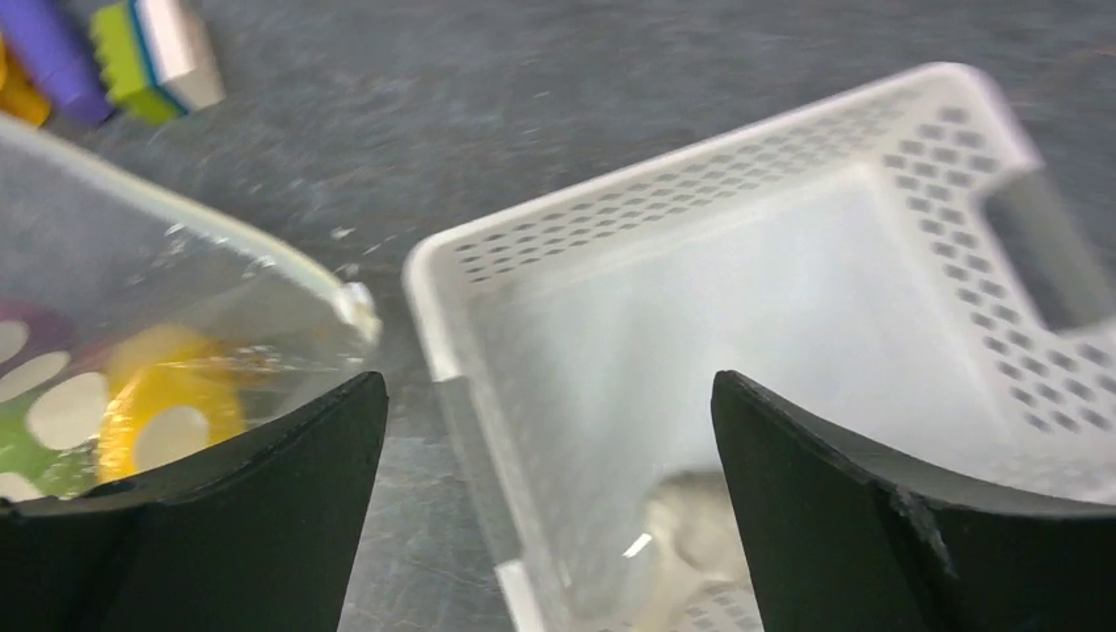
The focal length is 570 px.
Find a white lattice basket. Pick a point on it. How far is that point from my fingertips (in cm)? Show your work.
Where the fingertips would meet: at (549, 382), depth ≈ 15.0 cm
White lattice basket: at (785, 256), depth ≈ 34.0 cm
Ahead = object depth − fingertip depth = 34.0 − 15.0 = 19.0 cm
Right of the fingertips ≈ 13.9 cm
Down from the fingertips ≈ -5.4 cm
Total distance = √(ahead² + right² + down²) = √(19.0² + 13.9² + (-5.4)²) = 24.2 cm
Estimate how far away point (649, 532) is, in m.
0.305
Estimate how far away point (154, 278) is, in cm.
33.9
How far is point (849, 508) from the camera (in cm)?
8.1
